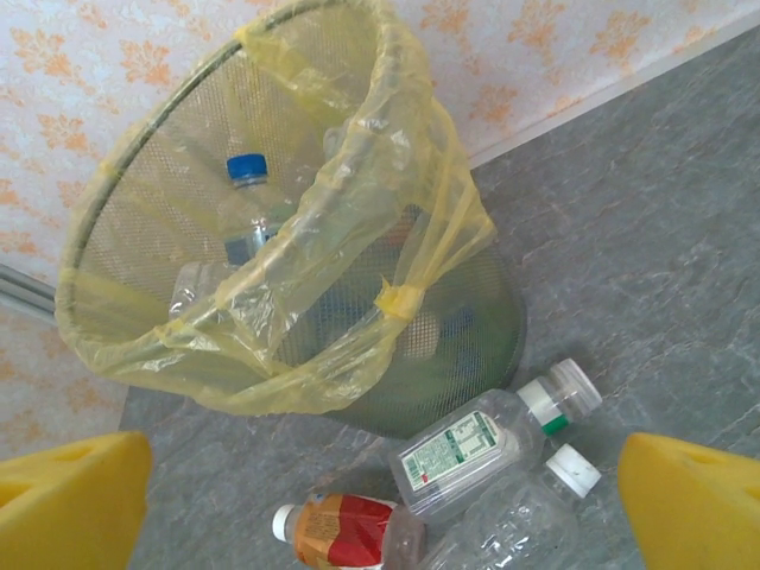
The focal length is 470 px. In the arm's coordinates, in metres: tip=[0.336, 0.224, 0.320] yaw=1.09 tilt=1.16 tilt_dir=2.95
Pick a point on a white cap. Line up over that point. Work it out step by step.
White cap: at (574, 472)
Where the gripper would land: (637, 560)
Error right in the picture ≈ -0.017 m
Error up in the picture ≈ 0.048 m
Picture right, in the arm's axes = (cos(yaw), sin(yaw)) = (cos(1.09), sin(1.09)) = (0.462, 0.887)
Picture up, in the arm's axes = (-sin(yaw), cos(yaw)) = (-0.887, 0.462)
Move = error right × picture right + error up × picture up = -0.017 × (0.462, 0.887) + 0.048 × (-0.887, 0.462) = (-0.050, 0.007) m
Goal = tip + move = (0.336, 0.224) + (-0.050, 0.007) = (0.286, 0.231) m
Distance to move = √((-0.050)² + 0.007²) = 0.050 m
Lined up to begin with (within 0.02 m)? 0.050 ≥ 0.02, so no
